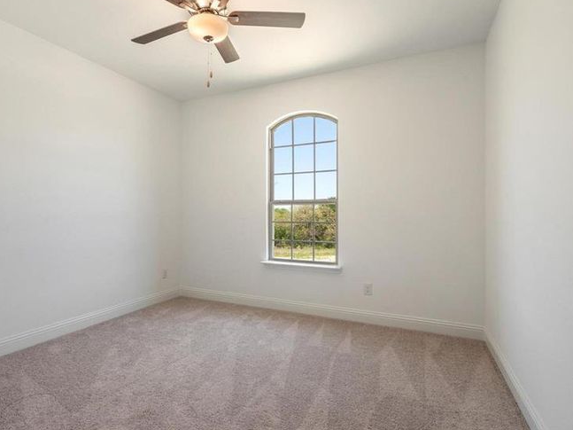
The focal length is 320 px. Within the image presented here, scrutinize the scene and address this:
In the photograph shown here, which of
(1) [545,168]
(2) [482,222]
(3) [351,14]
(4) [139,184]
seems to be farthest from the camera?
(4) [139,184]

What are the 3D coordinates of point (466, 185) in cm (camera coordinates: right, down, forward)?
(171, -28, 320)

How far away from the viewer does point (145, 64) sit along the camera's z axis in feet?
11.1

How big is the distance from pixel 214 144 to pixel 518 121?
3.33 metres

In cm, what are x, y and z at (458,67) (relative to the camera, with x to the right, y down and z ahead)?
(164, -142, 322)

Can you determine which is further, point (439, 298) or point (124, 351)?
point (439, 298)

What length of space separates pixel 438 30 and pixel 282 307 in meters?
3.25

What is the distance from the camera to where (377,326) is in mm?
3448

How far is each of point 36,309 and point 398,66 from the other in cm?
427

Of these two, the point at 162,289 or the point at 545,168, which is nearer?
the point at 545,168

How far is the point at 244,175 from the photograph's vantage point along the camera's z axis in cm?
417

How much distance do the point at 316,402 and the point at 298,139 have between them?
2940 mm

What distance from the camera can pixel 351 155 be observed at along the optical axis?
3649 millimetres

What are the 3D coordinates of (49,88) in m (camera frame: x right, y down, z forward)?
(-2.28, -1.21, 2.88)

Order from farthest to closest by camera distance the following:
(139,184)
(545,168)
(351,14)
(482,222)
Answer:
(139,184) > (482,222) > (351,14) > (545,168)

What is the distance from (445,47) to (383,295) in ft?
8.37

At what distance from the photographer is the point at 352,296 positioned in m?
3.62

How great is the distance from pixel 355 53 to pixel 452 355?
115 inches

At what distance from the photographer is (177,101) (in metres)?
4.51

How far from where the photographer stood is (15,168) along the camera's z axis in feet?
8.58

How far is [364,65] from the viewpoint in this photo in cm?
357

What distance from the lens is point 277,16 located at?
2.07m
